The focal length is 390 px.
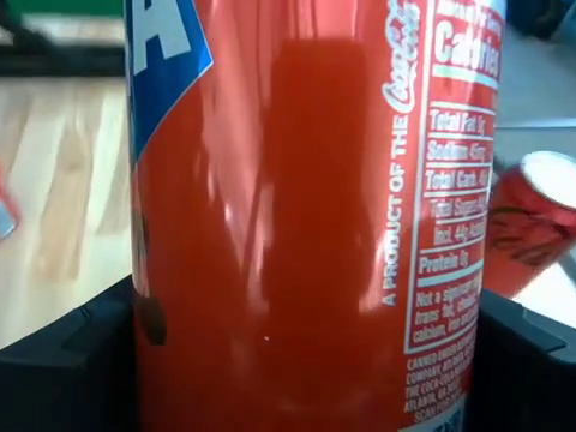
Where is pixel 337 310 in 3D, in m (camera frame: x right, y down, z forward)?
(0.007, 0.014, 0.057)

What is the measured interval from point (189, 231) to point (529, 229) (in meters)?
0.275

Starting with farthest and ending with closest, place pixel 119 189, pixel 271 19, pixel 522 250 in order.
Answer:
pixel 119 189
pixel 522 250
pixel 271 19

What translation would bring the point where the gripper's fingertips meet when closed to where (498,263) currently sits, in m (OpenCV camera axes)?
(0.152, 0.017, 0.187)

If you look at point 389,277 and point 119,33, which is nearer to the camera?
point 389,277

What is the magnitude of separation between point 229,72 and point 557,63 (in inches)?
141.77

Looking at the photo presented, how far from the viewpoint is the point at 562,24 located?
3.117m

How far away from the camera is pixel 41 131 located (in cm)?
46.3

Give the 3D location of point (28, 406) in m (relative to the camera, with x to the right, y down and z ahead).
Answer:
(-0.032, 0.023, 0.045)

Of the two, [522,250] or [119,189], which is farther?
[119,189]

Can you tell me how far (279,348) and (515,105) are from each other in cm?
279.2

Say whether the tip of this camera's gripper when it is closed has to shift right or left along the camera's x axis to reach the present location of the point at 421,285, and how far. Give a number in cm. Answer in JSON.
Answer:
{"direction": "right", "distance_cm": 1.8}

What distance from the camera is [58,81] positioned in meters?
0.537

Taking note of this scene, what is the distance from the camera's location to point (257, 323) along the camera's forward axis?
0.057 meters

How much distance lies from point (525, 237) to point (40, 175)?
465mm

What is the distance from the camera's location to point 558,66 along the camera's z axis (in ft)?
9.362

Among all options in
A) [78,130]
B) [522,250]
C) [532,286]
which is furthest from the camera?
[78,130]

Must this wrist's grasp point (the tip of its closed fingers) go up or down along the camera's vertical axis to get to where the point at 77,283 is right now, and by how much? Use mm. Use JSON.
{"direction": "down", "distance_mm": 45}

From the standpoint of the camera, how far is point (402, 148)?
57 mm

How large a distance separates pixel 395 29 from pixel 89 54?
2.035 ft

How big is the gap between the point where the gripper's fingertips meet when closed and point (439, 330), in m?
0.051

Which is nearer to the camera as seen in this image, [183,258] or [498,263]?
[183,258]

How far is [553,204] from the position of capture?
262 mm

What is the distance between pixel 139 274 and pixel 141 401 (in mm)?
26

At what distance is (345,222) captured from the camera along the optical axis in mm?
56

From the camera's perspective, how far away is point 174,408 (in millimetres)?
62

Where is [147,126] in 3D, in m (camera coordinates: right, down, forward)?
(-0.022, -0.014, 0.060)
